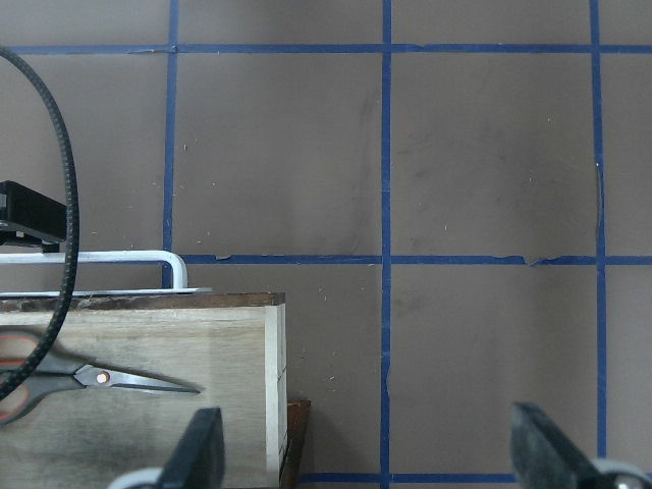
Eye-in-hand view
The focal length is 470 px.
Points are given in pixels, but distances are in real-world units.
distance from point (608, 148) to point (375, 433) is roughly 409 millimetres
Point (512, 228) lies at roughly 524 millimetres from the camera.
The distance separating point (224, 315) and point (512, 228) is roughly 343 millimetres.
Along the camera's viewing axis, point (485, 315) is 521 millimetres out.
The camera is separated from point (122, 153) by 530 millimetres.
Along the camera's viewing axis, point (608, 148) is 526 millimetres out.
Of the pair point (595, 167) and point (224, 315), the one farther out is point (595, 167).
